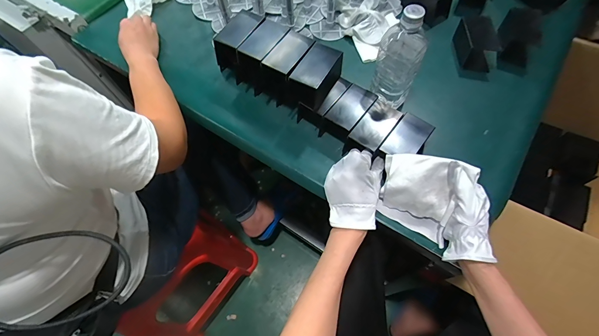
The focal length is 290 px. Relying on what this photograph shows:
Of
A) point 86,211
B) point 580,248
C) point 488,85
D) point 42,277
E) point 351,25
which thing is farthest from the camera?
point 351,25

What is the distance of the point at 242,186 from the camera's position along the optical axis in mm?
954

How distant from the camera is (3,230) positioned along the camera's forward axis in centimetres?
30.3

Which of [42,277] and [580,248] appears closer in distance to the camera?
[42,277]

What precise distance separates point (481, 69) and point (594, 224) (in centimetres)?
79.3

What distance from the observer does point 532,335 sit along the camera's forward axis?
37.7cm

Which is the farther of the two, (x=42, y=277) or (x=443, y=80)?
(x=443, y=80)

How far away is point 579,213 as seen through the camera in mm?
786

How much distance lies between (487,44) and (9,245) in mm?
798

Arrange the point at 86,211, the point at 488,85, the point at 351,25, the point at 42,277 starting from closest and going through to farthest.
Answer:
the point at 42,277 < the point at 86,211 < the point at 488,85 < the point at 351,25

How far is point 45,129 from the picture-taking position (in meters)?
0.284

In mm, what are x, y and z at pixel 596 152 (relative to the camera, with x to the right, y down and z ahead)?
(842, -43, 835)

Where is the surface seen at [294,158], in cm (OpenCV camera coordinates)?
(-1.0, -1.8, 55.4)

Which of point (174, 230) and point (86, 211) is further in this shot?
point (174, 230)

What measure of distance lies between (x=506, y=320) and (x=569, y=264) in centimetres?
19.9

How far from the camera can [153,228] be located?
1.947ft

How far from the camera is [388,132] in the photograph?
49.7 cm

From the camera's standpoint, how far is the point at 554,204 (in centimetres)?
81.4

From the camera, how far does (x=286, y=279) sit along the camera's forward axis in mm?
1135

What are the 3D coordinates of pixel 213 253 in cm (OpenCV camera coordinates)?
(-24.2, 24.1, 83.3)

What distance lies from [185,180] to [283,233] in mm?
594

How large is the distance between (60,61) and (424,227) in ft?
3.761

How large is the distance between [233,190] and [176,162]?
0.428 meters
